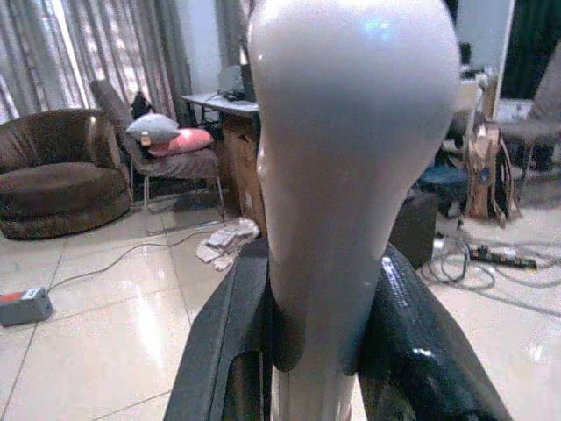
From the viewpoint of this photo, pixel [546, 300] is 115 cm away.
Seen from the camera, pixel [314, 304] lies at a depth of 6 cm.
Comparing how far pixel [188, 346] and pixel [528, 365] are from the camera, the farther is pixel [528, 365].
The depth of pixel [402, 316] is 6 cm.
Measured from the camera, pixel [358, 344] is 7 cm away.
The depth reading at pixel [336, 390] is 8 cm.
